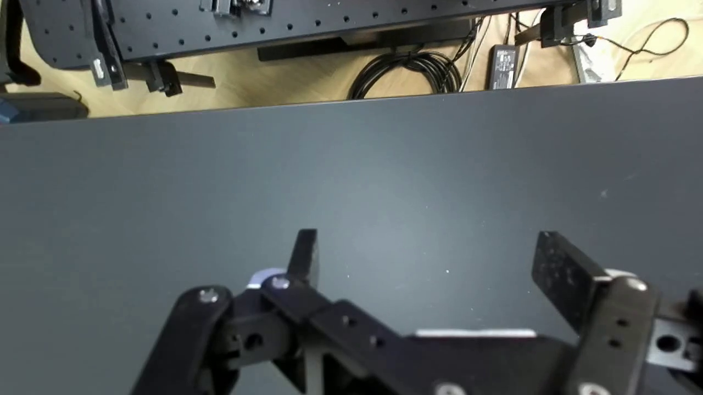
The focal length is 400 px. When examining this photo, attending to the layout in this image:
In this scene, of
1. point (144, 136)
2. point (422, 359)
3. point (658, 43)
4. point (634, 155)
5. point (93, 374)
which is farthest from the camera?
point (658, 43)

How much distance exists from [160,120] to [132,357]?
33.2 centimetres

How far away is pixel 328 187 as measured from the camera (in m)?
0.470

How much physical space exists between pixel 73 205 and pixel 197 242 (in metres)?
0.161

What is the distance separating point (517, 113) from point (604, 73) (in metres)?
0.868

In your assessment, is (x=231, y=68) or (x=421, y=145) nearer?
(x=421, y=145)

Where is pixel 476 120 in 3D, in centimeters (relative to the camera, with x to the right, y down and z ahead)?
(13.5, -8.7, 44.1)

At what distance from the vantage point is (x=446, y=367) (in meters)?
0.075

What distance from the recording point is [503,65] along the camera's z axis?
1087mm

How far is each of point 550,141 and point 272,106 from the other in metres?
0.310

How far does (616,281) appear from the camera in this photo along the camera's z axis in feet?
0.394

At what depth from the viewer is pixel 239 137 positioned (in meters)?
0.463

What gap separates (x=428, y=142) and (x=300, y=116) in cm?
14.6

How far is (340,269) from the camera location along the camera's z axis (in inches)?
19.52

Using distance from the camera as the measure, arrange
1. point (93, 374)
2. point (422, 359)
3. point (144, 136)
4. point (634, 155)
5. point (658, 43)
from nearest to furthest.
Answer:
point (422, 359) < point (634, 155) < point (144, 136) < point (93, 374) < point (658, 43)

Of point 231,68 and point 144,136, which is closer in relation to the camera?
point 144,136

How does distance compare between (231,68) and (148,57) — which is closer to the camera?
(148,57)

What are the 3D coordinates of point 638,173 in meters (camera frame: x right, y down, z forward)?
(0.312, -0.029, 0.442)

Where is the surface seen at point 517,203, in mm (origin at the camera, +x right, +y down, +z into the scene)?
(186, 4, 459)

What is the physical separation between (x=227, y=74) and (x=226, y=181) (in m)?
0.879

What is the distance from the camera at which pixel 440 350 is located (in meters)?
0.086

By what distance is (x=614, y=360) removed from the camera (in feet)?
0.257

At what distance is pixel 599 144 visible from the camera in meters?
0.437
